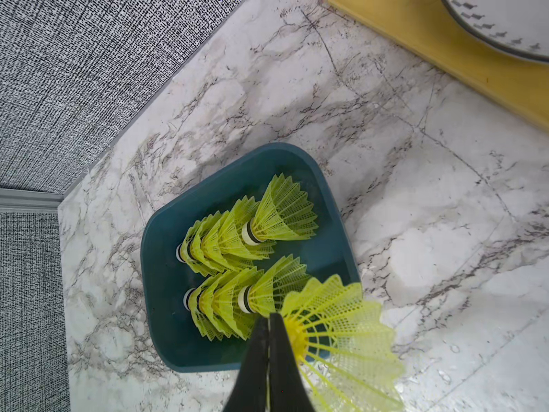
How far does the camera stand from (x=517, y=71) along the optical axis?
172 mm

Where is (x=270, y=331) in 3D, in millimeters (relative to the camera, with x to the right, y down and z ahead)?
(-2, 42, 85)

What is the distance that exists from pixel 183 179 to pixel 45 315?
21.13 inches

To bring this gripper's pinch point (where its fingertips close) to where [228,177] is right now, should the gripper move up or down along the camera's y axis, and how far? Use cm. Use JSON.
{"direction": "up", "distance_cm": 7.6}

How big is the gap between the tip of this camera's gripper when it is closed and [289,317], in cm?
4.9

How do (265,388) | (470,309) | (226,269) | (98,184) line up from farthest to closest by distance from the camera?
(98,184) > (226,269) > (470,309) > (265,388)

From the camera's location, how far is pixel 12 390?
0.47 meters

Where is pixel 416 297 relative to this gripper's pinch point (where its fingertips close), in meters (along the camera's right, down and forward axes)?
(0.121, 0.023, 0.104)

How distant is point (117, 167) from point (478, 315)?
0.57m

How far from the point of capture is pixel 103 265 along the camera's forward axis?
453mm

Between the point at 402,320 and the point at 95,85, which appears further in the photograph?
the point at 95,85

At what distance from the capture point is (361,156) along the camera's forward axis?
0.23 metres

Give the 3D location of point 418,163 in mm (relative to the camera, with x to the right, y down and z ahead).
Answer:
(125, -35, 205)

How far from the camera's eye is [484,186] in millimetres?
183

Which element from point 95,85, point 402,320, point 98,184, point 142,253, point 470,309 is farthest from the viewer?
point 98,184

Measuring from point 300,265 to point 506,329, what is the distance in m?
0.16

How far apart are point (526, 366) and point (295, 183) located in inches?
8.17

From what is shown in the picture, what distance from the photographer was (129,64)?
382mm

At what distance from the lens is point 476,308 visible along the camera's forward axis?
0.596ft

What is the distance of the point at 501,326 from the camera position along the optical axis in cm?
17.4

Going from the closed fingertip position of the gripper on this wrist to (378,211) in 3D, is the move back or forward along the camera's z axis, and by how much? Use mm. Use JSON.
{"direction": "forward", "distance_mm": 121}

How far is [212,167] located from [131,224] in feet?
0.69

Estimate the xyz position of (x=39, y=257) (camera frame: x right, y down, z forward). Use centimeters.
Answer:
(-60.3, 12.2, 57.0)

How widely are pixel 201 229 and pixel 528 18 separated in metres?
0.32

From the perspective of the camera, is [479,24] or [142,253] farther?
[142,253]

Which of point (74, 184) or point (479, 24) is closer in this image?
point (479, 24)

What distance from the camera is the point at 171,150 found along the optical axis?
0.37 metres
